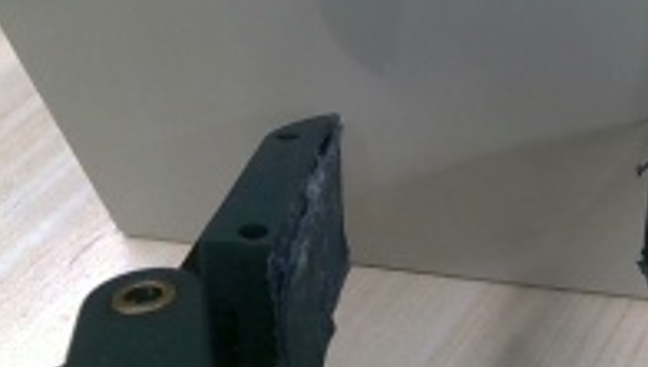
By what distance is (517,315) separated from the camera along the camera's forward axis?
0.148 metres

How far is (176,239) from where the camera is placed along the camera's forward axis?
160 mm

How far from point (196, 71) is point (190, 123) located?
1.6 centimetres

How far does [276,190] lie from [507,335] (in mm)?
82

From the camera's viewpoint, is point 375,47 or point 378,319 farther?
point 378,319

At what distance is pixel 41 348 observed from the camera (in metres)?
0.154

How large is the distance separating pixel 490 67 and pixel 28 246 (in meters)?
0.117

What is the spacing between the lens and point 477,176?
112 millimetres

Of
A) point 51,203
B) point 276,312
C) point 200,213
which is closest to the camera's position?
point 276,312

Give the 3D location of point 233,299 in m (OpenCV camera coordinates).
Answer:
(-0.009, 0.011, 0.075)

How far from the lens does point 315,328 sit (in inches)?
3.54

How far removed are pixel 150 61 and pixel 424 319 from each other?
0.258 feet

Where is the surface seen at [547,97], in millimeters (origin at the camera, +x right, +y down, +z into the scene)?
(30, -11, 92)

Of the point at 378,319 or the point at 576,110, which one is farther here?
the point at 378,319

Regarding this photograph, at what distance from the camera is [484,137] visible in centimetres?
10.2

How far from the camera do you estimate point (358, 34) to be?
0.092 meters

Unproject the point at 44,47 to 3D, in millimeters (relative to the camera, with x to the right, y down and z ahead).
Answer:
(-38, -19, 107)

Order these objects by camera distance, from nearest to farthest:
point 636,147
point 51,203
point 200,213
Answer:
point 636,147
point 200,213
point 51,203

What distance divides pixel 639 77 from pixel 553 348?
0.075 meters

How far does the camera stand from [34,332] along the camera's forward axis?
0.155 metres

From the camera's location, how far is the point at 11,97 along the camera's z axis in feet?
0.626

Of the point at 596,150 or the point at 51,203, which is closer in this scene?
the point at 596,150

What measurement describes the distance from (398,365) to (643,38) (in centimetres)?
8.7
